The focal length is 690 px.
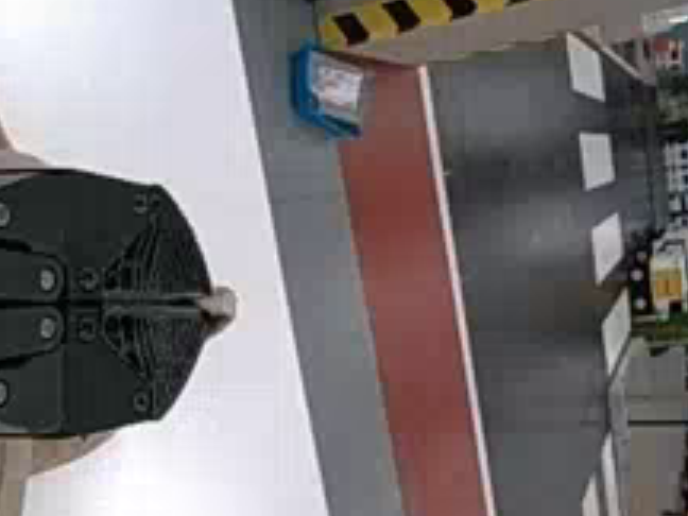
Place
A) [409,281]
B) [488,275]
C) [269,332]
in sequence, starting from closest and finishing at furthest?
1. [269,332]
2. [409,281]
3. [488,275]

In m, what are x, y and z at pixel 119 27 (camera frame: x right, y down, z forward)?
(-0.166, -0.173, 0.557)

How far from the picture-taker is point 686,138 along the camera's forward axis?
13208 millimetres

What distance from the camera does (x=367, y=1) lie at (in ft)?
7.482

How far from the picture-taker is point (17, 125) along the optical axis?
1.559 feet

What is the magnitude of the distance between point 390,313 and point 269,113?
0.912 m

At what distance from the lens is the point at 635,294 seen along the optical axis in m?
8.535

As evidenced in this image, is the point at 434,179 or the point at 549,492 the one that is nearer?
the point at 434,179

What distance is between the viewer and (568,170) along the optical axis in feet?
18.984

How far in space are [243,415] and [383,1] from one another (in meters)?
1.912

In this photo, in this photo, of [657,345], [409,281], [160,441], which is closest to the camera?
[160,441]

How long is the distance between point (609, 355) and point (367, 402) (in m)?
5.089

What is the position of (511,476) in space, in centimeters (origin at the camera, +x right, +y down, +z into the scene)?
(92.8, 121.4, 368.5)

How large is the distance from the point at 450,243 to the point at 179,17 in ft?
8.938

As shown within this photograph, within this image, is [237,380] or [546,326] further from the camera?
[546,326]

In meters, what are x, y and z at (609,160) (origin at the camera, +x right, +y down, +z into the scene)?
(3.215, -1.183, 8.078)

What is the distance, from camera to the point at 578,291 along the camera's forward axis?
18.618 ft

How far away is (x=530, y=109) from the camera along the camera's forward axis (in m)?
4.875

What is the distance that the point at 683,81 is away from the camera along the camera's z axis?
43.127 feet

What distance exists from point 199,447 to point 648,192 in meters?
11.932

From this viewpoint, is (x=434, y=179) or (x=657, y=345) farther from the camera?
(x=657, y=345)

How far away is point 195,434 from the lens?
568 mm

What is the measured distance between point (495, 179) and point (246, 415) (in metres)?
3.523
